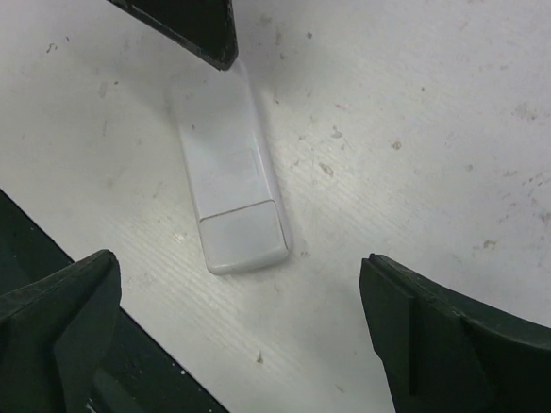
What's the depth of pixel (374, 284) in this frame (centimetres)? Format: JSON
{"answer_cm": 14.1}
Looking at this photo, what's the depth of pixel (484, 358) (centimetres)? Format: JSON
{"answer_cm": 7.7}
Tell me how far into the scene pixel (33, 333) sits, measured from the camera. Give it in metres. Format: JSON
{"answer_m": 0.086}
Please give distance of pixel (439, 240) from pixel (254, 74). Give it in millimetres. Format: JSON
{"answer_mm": 159}
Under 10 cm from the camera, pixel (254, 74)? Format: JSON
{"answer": false}
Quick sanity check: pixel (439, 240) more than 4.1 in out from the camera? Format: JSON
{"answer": true}
